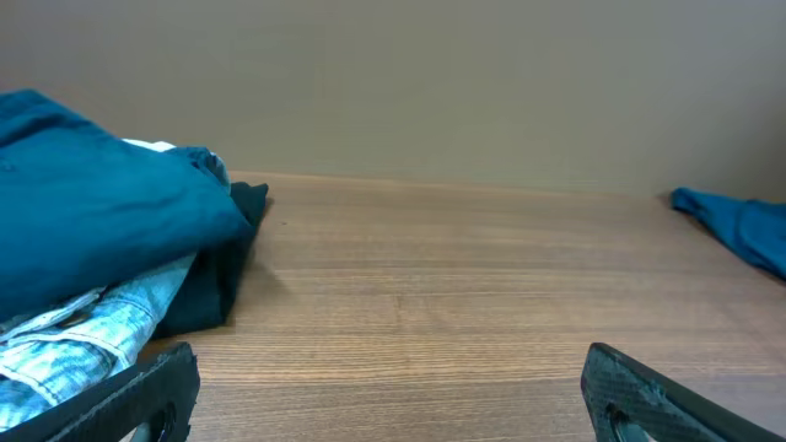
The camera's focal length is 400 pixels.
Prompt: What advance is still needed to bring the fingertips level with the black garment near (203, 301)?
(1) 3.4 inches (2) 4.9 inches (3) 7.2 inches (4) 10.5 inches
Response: 3

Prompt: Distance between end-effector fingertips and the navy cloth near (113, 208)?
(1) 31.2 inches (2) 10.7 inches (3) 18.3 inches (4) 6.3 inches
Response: 2

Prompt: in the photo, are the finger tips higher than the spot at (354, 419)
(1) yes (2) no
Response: 1

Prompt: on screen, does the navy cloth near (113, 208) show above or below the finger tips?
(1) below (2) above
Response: 2

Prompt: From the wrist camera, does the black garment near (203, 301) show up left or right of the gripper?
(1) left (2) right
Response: 1

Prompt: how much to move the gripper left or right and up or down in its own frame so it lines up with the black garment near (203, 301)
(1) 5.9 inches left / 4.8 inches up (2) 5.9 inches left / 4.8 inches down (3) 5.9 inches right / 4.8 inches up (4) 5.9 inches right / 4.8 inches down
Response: 2

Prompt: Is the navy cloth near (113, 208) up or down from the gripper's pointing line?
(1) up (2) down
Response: 2

